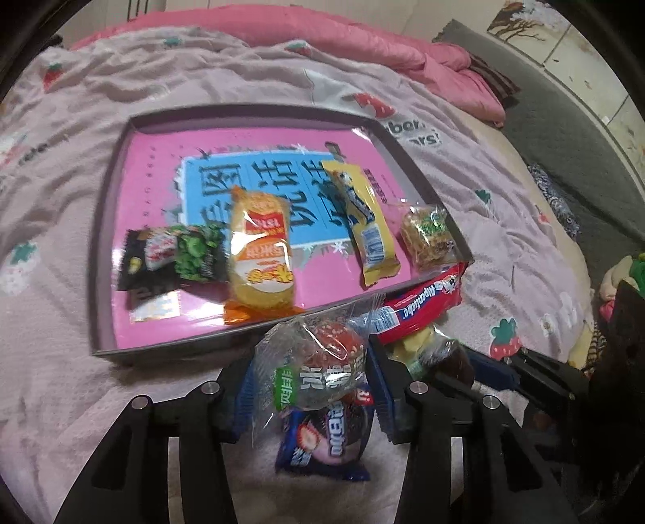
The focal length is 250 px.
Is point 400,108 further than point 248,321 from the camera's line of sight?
Yes

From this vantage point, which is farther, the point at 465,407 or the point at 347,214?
the point at 347,214

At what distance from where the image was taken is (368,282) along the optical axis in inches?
7.15

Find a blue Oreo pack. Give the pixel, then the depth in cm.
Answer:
(328,442), 11.4 cm

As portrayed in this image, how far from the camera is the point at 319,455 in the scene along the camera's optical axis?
11.0 centimetres

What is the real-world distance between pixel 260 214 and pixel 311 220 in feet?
0.18

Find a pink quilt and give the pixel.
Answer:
(362,45)

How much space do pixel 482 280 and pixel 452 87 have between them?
1025 mm

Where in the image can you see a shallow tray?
(105, 225)

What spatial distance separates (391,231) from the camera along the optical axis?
22.4 cm

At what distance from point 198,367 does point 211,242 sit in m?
0.08

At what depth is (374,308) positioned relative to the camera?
0.16 metres

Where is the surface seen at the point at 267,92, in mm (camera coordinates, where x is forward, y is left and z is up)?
(276, 70, 260)

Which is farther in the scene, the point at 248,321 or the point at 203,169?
the point at 203,169

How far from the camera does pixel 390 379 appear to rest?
0.268 feet

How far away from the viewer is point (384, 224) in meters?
0.18

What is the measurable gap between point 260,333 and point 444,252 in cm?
16.8

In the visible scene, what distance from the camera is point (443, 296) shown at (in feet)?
0.53

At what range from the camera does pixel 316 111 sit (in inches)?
9.80

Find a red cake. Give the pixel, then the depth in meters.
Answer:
(322,362), 0.093 meters

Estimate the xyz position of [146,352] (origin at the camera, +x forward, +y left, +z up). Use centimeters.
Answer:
(9.7, 8.4, -3.7)
